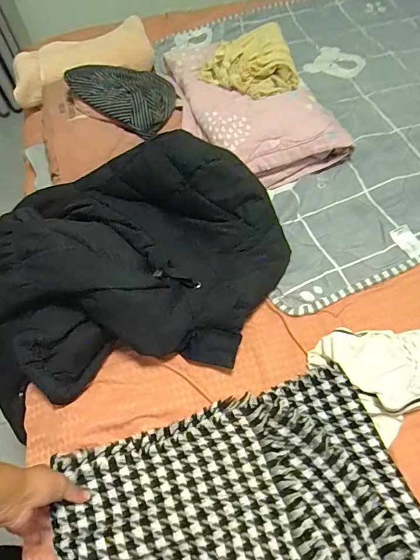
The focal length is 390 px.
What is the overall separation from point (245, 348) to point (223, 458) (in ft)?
0.607

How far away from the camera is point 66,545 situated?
51.9 cm

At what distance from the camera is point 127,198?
2.313 feet

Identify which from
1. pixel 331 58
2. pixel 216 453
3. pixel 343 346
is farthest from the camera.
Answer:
pixel 331 58

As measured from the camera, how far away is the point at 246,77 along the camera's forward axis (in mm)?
878

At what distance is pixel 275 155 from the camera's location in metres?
0.821

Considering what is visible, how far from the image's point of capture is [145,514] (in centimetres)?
52.3

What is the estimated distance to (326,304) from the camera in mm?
719

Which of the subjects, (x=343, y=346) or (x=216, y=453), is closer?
(x=216, y=453)

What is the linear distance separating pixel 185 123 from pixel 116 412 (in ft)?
1.975

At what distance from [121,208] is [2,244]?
0.217m

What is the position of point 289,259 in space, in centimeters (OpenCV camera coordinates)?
(15.5, -3.9, 75.3)

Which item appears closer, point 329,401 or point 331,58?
point 329,401

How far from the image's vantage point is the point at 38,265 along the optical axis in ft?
2.111

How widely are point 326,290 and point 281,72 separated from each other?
1.679ft

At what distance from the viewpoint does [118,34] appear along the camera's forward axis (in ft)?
3.576

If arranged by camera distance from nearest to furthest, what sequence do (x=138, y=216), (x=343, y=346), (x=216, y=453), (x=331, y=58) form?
1. (x=216, y=453)
2. (x=343, y=346)
3. (x=138, y=216)
4. (x=331, y=58)

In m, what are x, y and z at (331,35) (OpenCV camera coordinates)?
(0.371, -0.745, 1.182)

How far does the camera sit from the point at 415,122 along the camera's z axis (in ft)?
3.211

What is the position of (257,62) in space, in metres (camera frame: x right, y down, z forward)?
(0.109, -0.499, 0.891)

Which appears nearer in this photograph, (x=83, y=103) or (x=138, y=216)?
(x=138, y=216)

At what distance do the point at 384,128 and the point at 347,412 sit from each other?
723mm

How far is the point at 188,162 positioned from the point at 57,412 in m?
0.472
